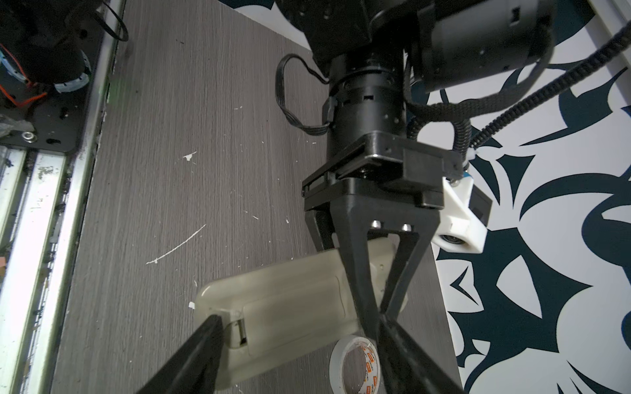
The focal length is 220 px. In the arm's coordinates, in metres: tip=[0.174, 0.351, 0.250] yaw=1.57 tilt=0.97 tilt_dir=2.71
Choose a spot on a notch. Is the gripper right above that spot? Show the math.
Notch: pixel (239, 331)
Going straight down, the gripper lands at: (275, 320)
Gap right in the picture ≈ -0.017 m
Gap up in the picture ≈ -0.004 m
Picture right, in the arm's axes = (cos(yaw), sin(yaw)) = (cos(1.57), sin(1.57)) = (0.001, 1.000)
Picture up, in the arm's axes = (-sin(yaw), cos(yaw)) = (-1.000, 0.001)
Move = gap right × picture right + gap up × picture up = -0.017 × (0.001, 1.000) + (-0.004) × (-1.000, 0.001) = (0.004, -0.017) m
New position = tip + move = (0.174, 0.351) + (0.004, -0.017) = (0.178, 0.334) m
Length of the move = √(0.004² + (-0.017)²) = 0.017 m
Lined up (within 0.02 m)? 0.017 < 0.02, so yes
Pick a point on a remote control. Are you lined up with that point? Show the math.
Remote control: pixel (293, 307)
Going straight down, the gripper lands at: (275, 320)
Gap right in the picture ≈ 0.009 m
Gap up in the picture ≈ 0.005 m
Picture right, in the arm's axes = (cos(yaw), sin(yaw)) = (cos(1.57), sin(1.57)) = (0.001, 1.000)
Picture up, in the arm's axes = (-sin(yaw), cos(yaw)) = (-1.000, 0.001)
Move = gap right × picture right + gap up × picture up = 0.009 × (0.001, 1.000) + 0.005 × (-1.000, 0.001) = (-0.005, 0.009) m
New position = tip + move = (0.174, 0.351) + (-0.005, 0.009) = (0.169, 0.360) m
Length of the move = √((-0.005)² + 0.009²) = 0.010 m
Lined up (within 0.02 m)? 0.010 < 0.02, so yes
